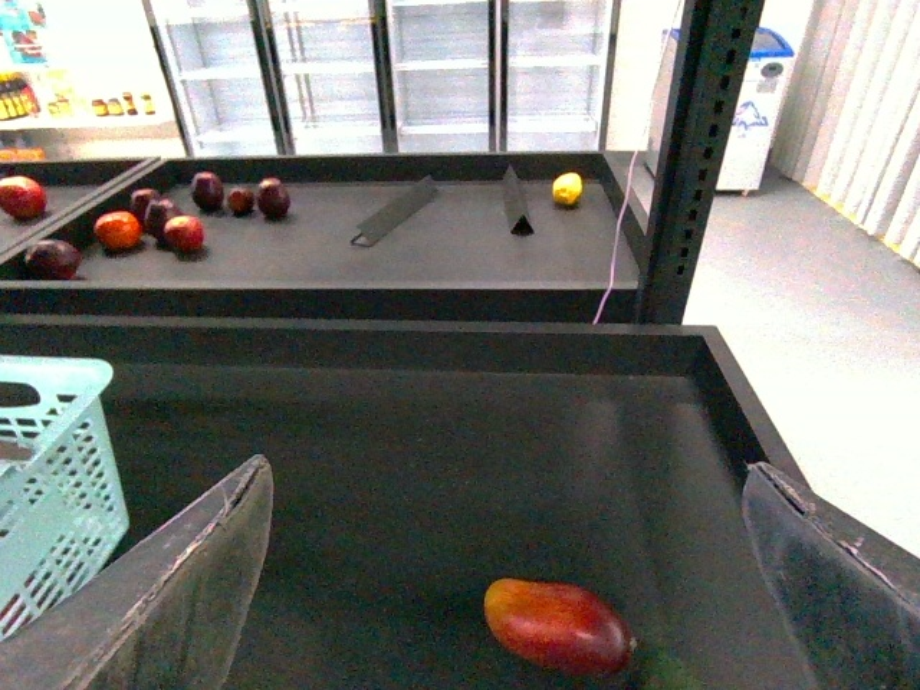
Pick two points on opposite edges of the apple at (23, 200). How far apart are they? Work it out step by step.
Physical size ≈ 9.7 cm
Opposite edges: (23, 177), (23, 219)
Size in pixels = 219 - 177 = 42 px
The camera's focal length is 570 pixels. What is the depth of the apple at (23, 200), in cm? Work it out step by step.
Distance from the camera = focal length × physical size / size in pixels = 570 × 9.7 / 42 = 131.6 cm
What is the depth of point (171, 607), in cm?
7.0
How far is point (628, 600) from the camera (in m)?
0.512
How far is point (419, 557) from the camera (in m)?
0.560
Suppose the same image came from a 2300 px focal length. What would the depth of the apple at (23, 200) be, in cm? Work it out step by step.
Distance from the camera = focal length × physical size / size in pixels = 2300 × 9.7 / 42 = 531.2 cm
